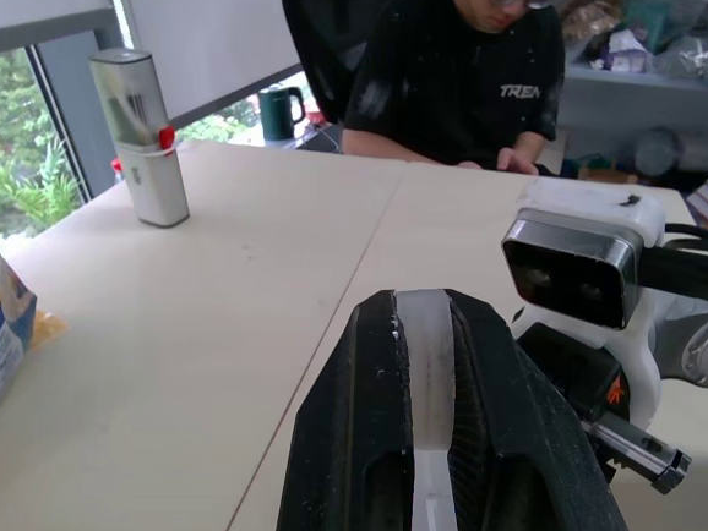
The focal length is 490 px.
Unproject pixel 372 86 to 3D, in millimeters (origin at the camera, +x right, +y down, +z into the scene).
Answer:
(37, -352, 945)

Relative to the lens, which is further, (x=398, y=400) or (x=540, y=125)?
(x=540, y=125)

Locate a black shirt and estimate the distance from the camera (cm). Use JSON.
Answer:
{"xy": [461, 77], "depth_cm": 96.6}

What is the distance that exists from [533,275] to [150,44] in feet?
3.447

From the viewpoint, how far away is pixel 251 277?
50.6 centimetres

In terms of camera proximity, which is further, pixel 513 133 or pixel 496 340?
pixel 513 133

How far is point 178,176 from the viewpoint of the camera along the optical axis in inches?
22.48

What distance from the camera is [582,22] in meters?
1.371

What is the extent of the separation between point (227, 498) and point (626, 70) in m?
1.536

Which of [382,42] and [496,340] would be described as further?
[382,42]

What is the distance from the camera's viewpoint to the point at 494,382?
0.068 meters

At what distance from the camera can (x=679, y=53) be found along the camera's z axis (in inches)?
51.13

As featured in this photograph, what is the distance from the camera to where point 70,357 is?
0.415 metres

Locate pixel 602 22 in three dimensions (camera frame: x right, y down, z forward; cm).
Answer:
(71.3, -70.2, 135.9)

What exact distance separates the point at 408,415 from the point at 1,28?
0.960 meters

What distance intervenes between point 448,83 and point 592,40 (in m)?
0.728

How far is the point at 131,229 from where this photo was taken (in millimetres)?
582

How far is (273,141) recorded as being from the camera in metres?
1.612
